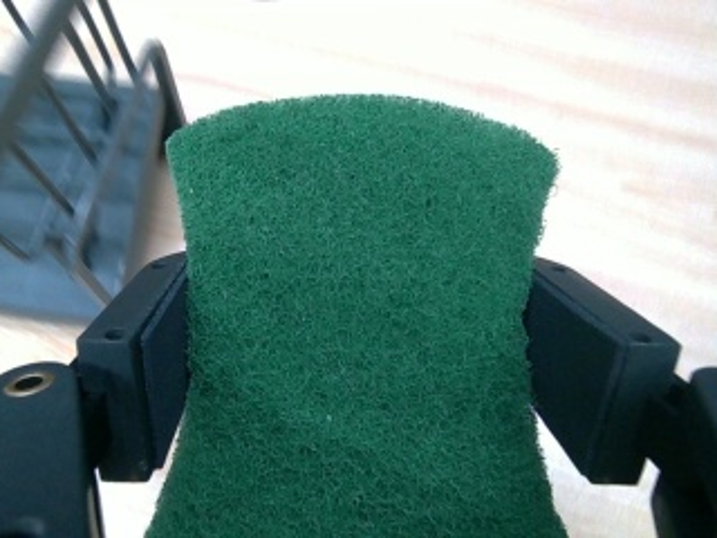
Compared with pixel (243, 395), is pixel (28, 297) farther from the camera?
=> Yes
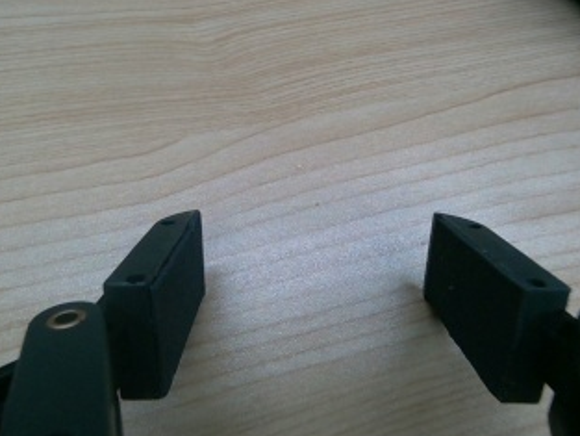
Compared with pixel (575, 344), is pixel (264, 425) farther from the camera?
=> Yes
